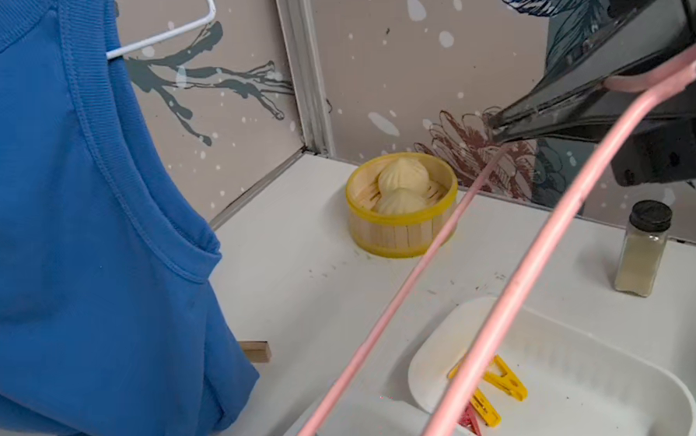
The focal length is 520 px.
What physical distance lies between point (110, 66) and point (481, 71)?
23.07 inches

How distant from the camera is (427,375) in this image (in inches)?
20.88

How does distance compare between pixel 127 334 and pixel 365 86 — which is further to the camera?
pixel 365 86

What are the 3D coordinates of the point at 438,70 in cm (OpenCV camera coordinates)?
(14.5, -21.4, 84.5)

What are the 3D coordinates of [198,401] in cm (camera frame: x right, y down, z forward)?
(-13.0, 15.2, 45.9)

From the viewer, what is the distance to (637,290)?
23.92 inches

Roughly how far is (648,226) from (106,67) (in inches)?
21.18

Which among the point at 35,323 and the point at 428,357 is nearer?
the point at 35,323

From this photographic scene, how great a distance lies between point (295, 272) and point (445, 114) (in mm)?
359

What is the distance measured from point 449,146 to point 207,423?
59.1cm

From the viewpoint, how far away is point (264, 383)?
0.597 metres

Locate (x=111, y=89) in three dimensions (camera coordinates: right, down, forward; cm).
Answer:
(-14.6, -7.3, 34.9)

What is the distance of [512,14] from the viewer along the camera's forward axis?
2.421 ft

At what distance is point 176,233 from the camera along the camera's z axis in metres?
0.380

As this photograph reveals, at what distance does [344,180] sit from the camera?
912 millimetres

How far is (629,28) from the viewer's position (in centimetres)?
20.1

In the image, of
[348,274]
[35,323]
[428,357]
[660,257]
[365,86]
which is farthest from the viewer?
[365,86]

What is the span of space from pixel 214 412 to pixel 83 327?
0.481ft

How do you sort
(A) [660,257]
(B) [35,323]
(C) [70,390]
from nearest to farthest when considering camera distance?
(B) [35,323] < (C) [70,390] < (A) [660,257]

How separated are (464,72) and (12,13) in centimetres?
62.8

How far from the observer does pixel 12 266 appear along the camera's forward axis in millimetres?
376

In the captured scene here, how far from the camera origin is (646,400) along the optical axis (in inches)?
18.60

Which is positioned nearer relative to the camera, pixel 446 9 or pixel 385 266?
pixel 385 266
